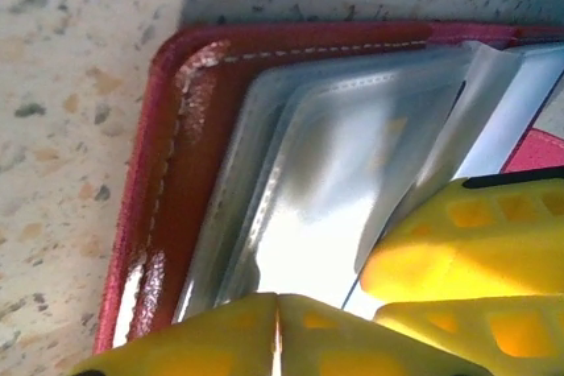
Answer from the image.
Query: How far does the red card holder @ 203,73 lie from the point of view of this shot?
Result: ~5.9 centimeters.
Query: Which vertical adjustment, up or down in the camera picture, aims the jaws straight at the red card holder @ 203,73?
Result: Up.
